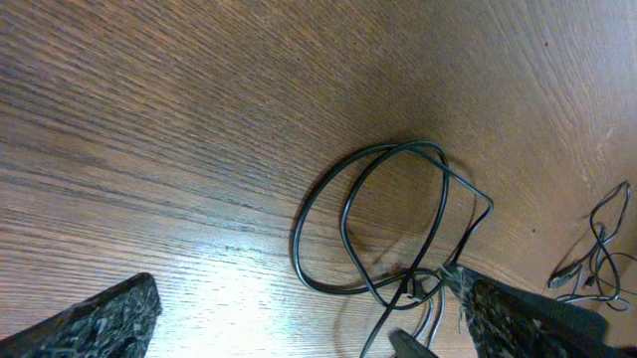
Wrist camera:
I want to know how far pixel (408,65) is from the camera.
16.1 centimeters
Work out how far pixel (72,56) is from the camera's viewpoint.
9.2 centimeters
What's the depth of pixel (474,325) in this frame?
9.3 centimeters
